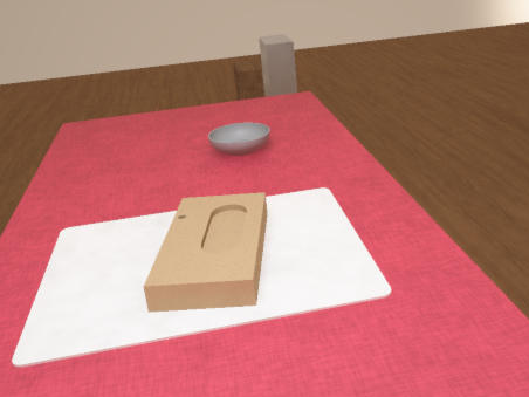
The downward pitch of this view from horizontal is 25 deg.
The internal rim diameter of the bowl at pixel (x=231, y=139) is 0.100 metres.
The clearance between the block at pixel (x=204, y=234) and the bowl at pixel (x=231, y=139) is 0.198 metres.
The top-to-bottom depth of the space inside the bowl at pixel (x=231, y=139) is 0.026 metres.
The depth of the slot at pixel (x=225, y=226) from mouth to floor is 0.008 metres.
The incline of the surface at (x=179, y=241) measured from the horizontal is 0 deg.
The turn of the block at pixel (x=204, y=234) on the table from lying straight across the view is 87 deg.
